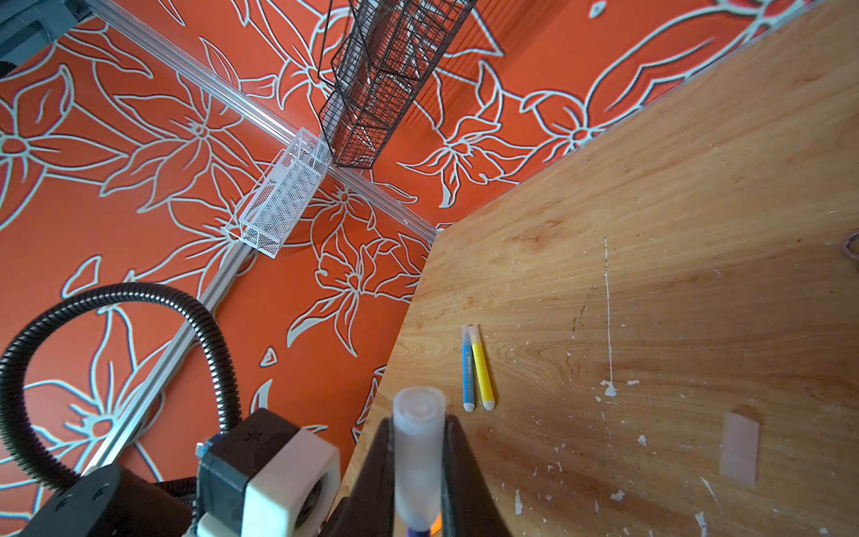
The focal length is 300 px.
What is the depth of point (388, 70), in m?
0.521
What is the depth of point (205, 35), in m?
0.647
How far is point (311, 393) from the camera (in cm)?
70.9
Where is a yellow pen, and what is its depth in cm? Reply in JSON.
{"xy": [481, 370], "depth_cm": 42.5}
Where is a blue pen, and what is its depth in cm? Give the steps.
Position in the image: (466, 340)
Edges: (467, 326), (469, 411)
Apparent size = √((469 − 467)² + (411 − 326)²) = 85 px
Real size ≈ 12.8 cm
Depth = focal length × real size ÷ apparent size = 300 × 12.8 ÷ 85 = 45.2 cm
